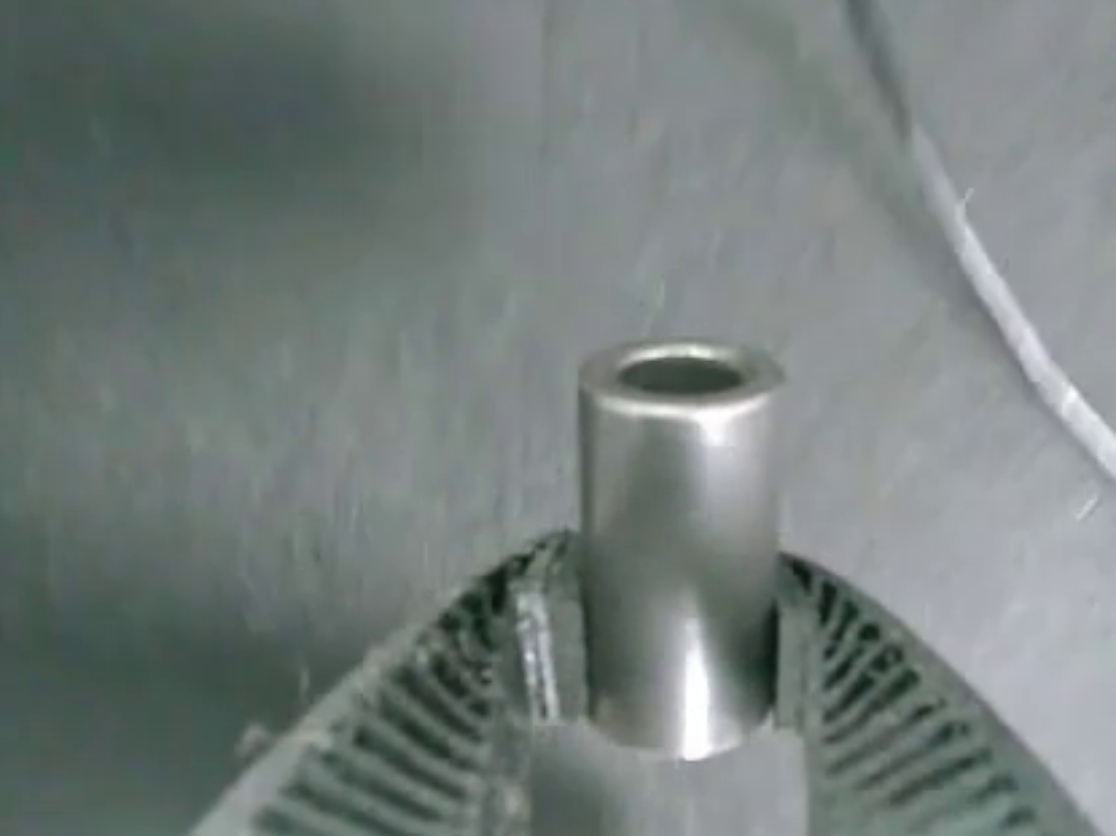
For a two-finger grasp, how wide is the dark sleeve? Use centimetres.
roughly 1.8 centimeters
